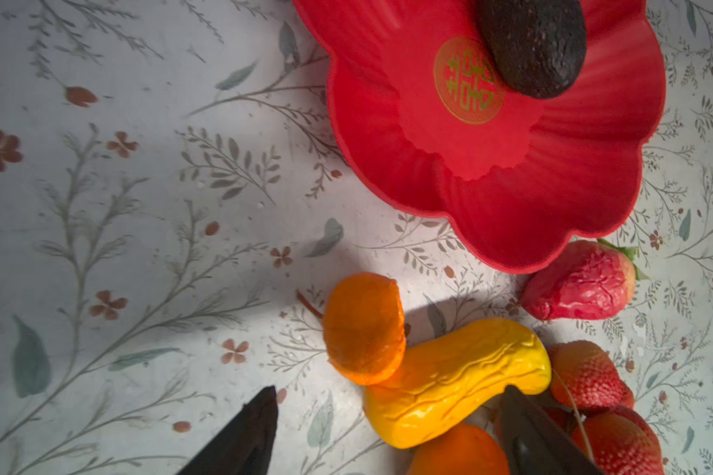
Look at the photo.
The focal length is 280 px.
Direction check: does moving the orange round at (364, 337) to the fruit bowl at (527, 169) mean going left or right in the image? -> right
Is the fruit bowl at (527, 169) closer to the camera than the orange round? Answer closer if so, farther if not. -> farther
Should the avocado be slid right or left to be centred horizontally, assuming the camera doesn't move? -> left
Does forward motion of 7 centimeters put the gripper's fingertips on the far side of the point level with the avocado? -> nope
If the robot picked up the orange round and carried it over to the fruit bowl at (527, 169), would it move up or down in the image? -> up
